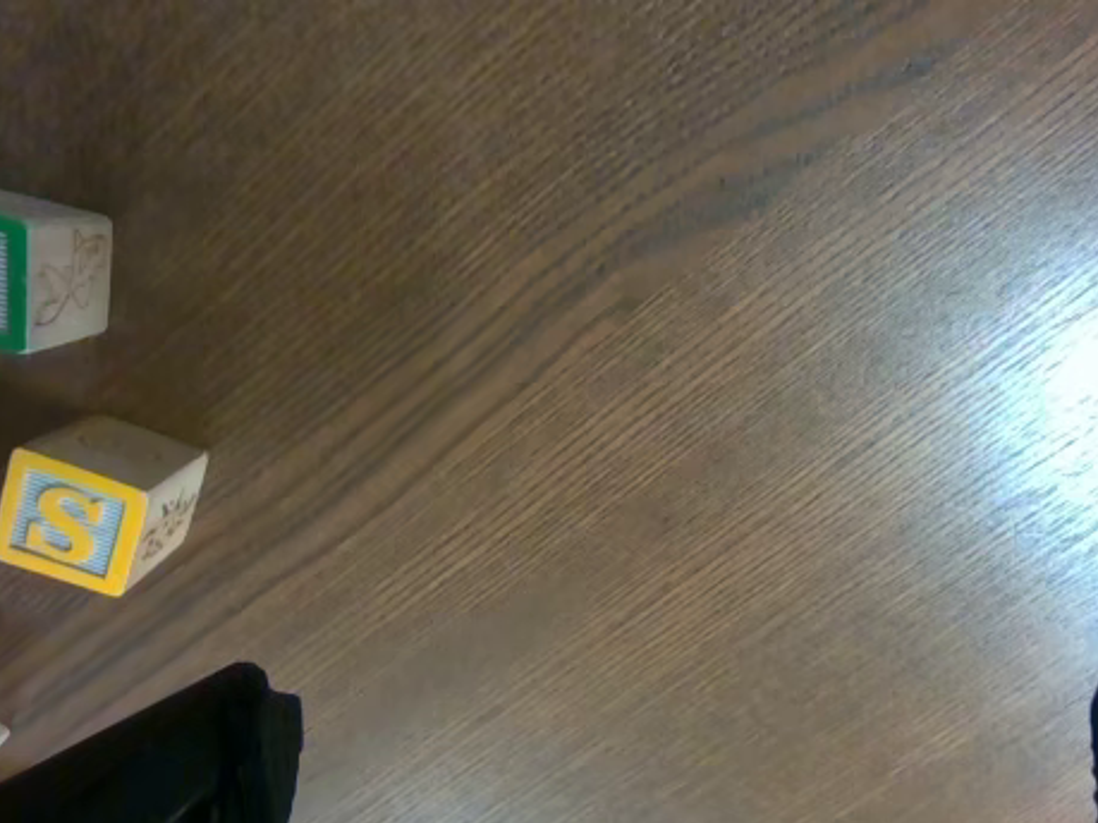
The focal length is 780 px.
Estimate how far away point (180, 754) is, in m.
0.07
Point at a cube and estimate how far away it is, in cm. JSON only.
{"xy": [101, 489], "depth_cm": 17.9}
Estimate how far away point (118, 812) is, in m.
0.07
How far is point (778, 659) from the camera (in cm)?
24.3
